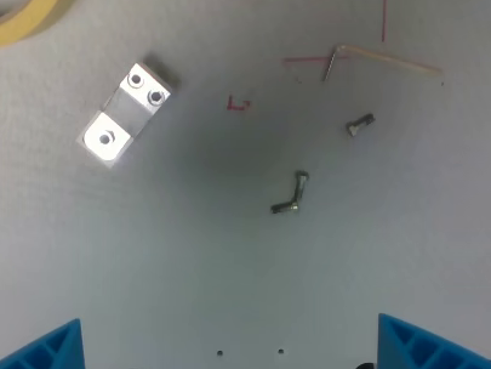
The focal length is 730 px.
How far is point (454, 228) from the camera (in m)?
0.315
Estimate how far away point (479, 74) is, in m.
0.287
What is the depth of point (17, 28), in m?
0.252
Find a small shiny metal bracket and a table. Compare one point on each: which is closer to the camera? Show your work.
Small shiny metal bracket: pixel (125, 113), depth ~ 28.4 cm
Table: pixel (197, 276), depth ~ 32.2 cm
Compare the depths: 28.4 < 32.2
Answer: small shiny metal bracket
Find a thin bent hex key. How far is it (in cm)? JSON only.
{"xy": [378, 56], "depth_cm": 28.4}
